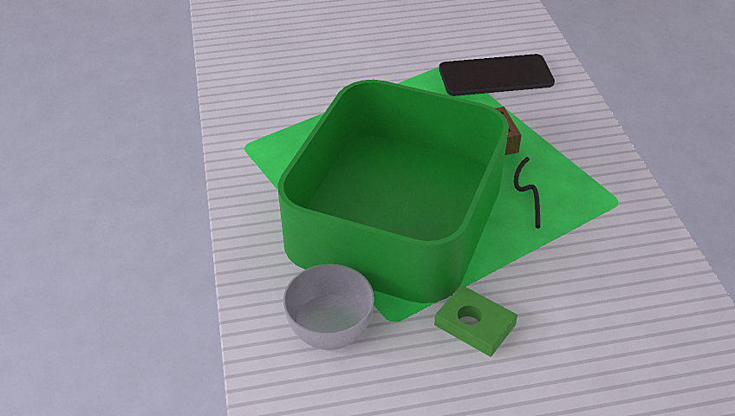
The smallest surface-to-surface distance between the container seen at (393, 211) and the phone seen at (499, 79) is 12 cm.
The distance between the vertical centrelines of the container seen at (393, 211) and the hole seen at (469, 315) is 19 cm.
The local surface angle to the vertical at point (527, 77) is 90°.
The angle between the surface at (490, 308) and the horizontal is 0°.
